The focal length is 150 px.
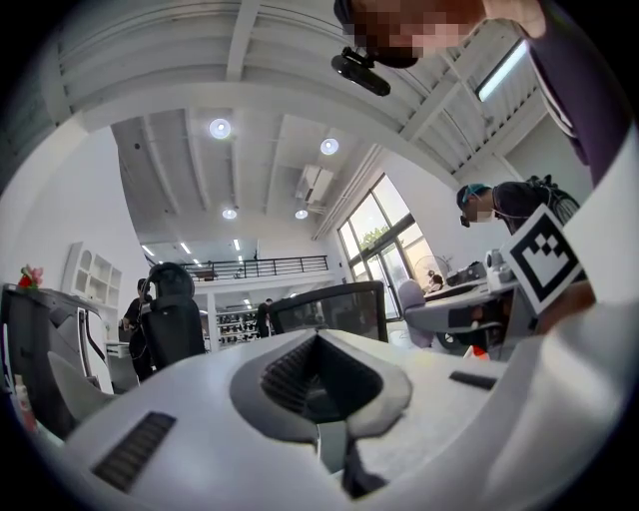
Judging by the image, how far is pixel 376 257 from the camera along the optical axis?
476.8 cm

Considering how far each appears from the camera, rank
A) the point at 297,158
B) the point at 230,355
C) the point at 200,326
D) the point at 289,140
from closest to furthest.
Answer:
the point at 230,355, the point at 200,326, the point at 289,140, the point at 297,158

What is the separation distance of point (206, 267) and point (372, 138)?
18.846 ft

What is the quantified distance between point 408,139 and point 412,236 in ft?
8.991

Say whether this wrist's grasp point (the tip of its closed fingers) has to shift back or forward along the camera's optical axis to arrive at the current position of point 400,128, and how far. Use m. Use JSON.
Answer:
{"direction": "forward", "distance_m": 1.267}

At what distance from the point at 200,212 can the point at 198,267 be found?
2.091 m

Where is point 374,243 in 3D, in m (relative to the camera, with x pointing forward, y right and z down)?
(4.736, 1.811, -0.436)

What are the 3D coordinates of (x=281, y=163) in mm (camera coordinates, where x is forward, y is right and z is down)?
(4316, -1226, -2998)

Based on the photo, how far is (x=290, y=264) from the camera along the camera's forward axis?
5936 millimetres

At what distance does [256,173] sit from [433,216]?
5.198 metres

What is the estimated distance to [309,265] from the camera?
6271mm

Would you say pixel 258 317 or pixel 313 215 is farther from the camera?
pixel 313 215

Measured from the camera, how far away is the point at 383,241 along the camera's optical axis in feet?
14.369

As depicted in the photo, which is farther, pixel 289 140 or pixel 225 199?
pixel 225 199

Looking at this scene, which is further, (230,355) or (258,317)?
(258,317)

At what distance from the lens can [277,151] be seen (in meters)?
3.840

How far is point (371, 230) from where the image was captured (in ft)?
15.856

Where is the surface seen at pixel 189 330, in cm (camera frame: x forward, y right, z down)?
(34.3, -39.2, 22.5)

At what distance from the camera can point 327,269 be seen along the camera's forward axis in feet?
21.530

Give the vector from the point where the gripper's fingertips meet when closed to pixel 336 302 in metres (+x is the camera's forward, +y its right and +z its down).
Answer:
(0.429, 0.057, 0.118)

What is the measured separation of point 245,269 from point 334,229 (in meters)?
3.990

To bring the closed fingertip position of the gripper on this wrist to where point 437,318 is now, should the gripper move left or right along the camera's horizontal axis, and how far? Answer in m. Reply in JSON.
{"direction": "right", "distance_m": 0.110}

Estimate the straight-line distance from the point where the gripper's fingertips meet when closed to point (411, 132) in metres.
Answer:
2.217

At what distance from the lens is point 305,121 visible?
128.98 inches

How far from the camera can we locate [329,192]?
5.549m

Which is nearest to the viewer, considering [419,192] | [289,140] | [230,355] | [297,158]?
[230,355]

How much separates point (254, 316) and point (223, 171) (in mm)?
4834
